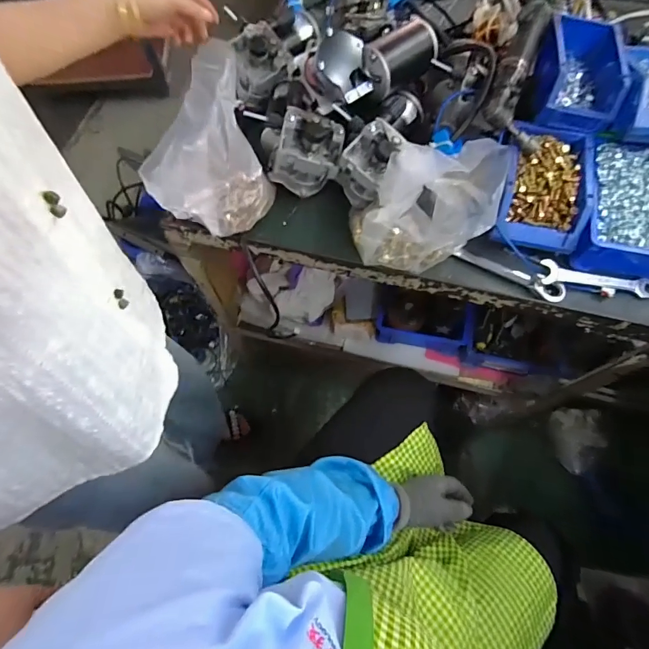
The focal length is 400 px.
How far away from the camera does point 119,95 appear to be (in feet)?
6.299

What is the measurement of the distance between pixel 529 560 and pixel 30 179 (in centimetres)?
76.3

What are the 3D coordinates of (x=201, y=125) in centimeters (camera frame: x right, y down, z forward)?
(-14.0, -22.7, 45.7)

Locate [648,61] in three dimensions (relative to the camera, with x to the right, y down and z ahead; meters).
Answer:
(0.488, -0.395, 0.603)

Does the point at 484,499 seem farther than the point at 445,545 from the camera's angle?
Yes

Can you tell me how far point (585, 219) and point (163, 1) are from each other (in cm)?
62.8

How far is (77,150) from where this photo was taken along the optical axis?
1.826 meters

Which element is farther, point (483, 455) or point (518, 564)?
point (483, 455)

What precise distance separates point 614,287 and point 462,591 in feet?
1.510

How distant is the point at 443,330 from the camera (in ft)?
2.970

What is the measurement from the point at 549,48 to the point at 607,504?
1.098 meters

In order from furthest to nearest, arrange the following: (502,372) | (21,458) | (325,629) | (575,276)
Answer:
(502,372) → (575,276) → (21,458) → (325,629)

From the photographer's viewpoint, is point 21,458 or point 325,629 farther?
point 21,458

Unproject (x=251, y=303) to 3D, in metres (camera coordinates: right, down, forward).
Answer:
(-0.185, -0.053, 1.016)

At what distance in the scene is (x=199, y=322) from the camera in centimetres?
138.9

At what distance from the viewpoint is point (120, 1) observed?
0.483 metres

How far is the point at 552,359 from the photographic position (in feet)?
2.899

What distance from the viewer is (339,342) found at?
0.981m

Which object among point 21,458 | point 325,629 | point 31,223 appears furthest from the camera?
point 21,458

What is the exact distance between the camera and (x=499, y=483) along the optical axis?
1.134 m

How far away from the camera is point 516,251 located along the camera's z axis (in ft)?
1.855

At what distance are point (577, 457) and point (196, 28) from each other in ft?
4.347

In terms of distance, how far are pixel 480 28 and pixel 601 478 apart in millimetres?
1123
